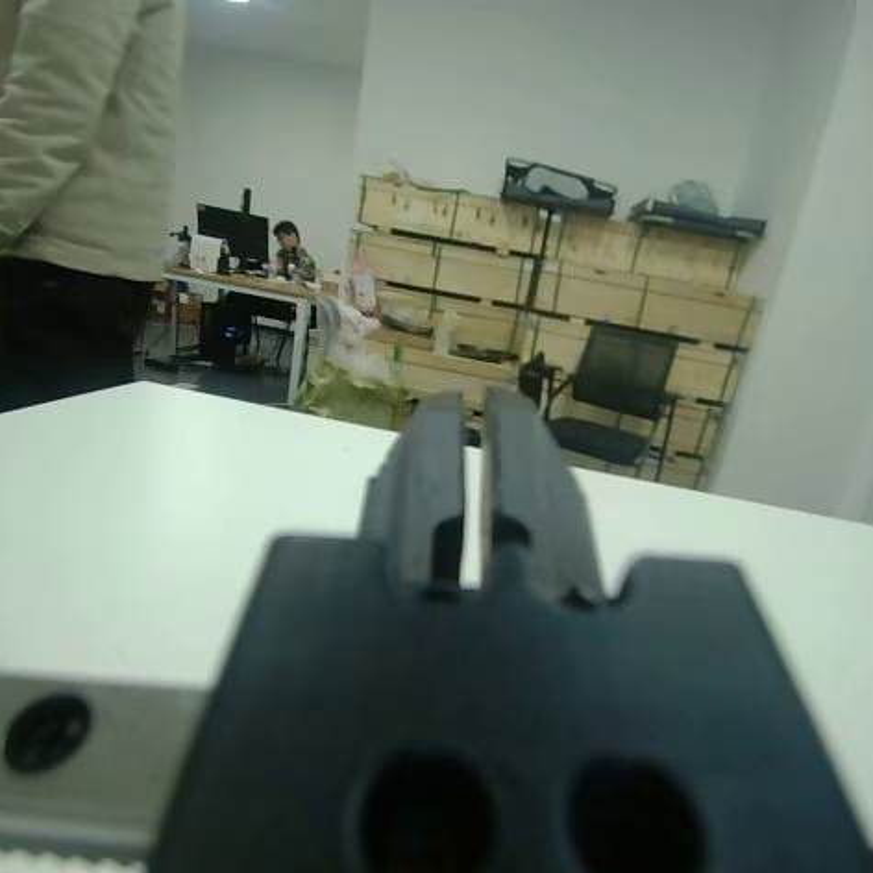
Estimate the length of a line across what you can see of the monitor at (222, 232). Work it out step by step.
Physical span ≈ 48.0 cm
Edge pixels: (198, 227), (266, 241)
Span in pixels = sqrt((266 - 198)^2 + (241 - 227)^2) = 69 px
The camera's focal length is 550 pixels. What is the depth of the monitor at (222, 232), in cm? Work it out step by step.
Depth = focal length * physical span / span in pixels = 550 * 48.0 / 69 = 382.6 cm
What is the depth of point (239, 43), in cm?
374.2
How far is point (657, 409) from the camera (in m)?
2.64
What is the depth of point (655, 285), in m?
2.82
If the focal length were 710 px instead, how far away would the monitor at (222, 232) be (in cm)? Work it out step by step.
Depth = focal length * physical span / span in pixels = 710 * 48.0 / 69 = 493.9 cm
